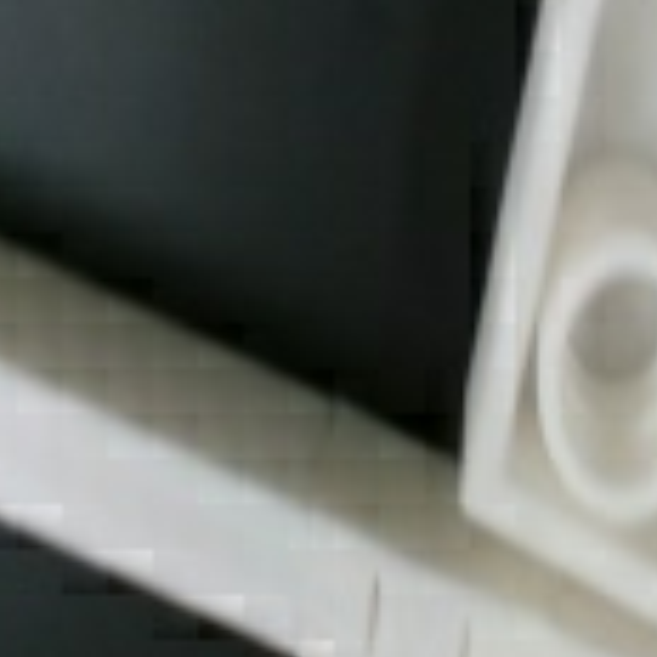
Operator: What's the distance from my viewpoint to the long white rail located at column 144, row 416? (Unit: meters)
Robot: 0.196 m
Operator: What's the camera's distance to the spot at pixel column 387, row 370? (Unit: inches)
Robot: 8.3 in
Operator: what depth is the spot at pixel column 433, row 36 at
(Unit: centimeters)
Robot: 19.0 cm
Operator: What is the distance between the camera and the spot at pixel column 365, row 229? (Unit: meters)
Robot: 0.203 m
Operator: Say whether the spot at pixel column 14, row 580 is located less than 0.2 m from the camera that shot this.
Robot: no
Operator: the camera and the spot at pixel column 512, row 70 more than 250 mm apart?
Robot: no
